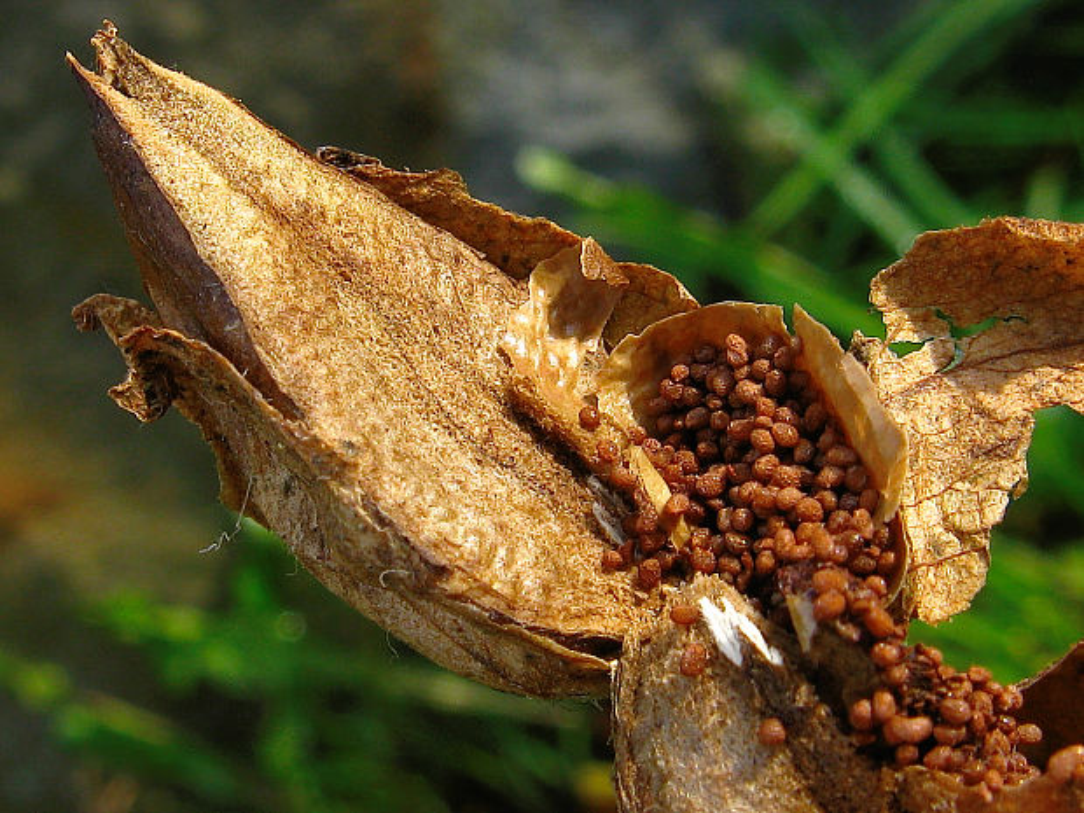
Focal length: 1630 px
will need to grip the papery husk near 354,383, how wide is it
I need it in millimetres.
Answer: 11 mm
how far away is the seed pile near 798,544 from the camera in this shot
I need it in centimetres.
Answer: 4.6 cm
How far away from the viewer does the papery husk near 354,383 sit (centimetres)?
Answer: 4.6 cm
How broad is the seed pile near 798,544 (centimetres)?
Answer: 0.7 cm
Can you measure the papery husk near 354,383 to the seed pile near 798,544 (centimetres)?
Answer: 1.3 cm
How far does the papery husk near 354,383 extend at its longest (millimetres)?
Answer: 24 mm
